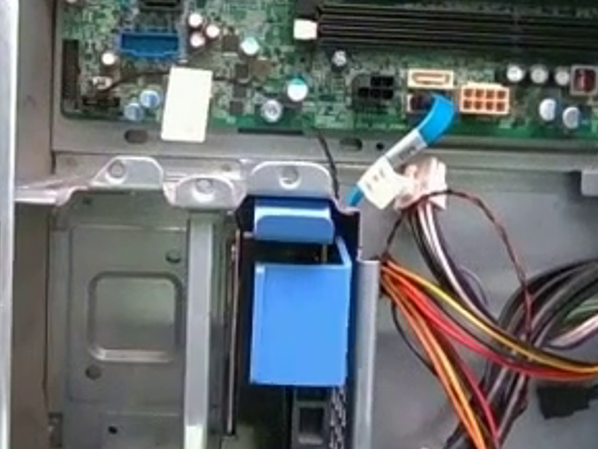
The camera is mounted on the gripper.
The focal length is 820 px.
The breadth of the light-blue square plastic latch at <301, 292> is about 0.021 m.
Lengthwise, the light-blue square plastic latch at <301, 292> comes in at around 0.040 m.
